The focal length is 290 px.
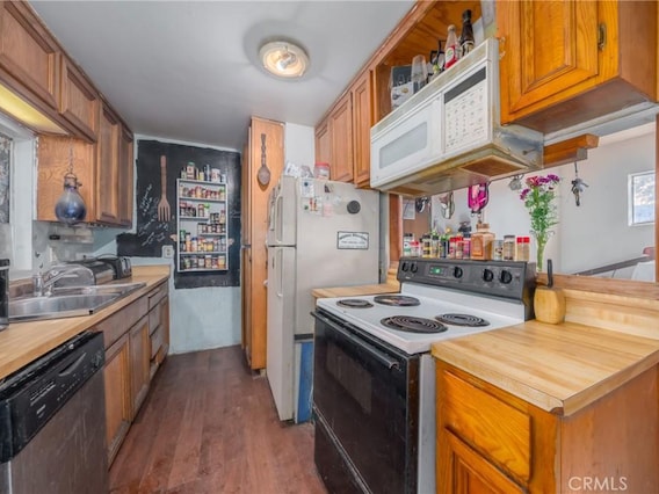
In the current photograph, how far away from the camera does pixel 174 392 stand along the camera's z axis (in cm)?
238

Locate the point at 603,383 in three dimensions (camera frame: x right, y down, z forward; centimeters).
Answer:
(59, 29, 58)

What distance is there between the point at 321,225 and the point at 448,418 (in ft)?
4.56

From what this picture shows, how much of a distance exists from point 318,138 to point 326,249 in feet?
4.36

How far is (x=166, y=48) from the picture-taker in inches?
67.8

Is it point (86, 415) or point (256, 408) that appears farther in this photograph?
point (256, 408)

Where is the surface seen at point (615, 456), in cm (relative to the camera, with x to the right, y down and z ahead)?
(69, 50, 65)

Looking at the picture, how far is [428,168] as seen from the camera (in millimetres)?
1298

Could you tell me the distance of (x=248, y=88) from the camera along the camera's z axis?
214 centimetres

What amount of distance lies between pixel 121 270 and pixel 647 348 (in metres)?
3.25

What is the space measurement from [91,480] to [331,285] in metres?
1.41

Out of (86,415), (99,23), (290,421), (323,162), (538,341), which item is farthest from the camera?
(323,162)

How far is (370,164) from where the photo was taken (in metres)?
1.76

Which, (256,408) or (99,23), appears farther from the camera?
(256,408)

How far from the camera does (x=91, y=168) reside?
2.23 m

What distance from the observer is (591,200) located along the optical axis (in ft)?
3.60

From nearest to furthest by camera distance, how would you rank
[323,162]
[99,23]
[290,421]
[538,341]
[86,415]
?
1. [538,341]
2. [86,415]
3. [99,23]
4. [290,421]
5. [323,162]

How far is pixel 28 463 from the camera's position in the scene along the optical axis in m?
0.83

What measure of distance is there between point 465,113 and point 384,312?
0.87m

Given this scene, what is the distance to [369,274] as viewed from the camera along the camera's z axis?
83.7 inches

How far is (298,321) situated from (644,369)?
62.6 inches

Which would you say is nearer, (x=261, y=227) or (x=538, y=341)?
(x=538, y=341)

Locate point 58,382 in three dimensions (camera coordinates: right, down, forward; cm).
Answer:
(-86, 43, 96)
